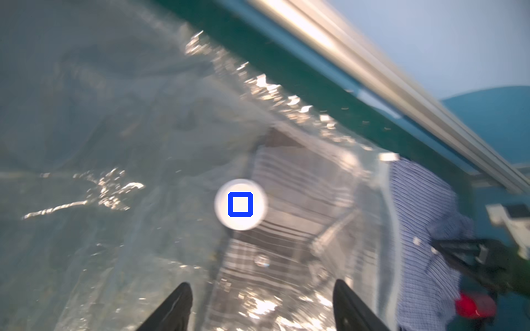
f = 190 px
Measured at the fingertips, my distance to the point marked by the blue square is 128 mm.
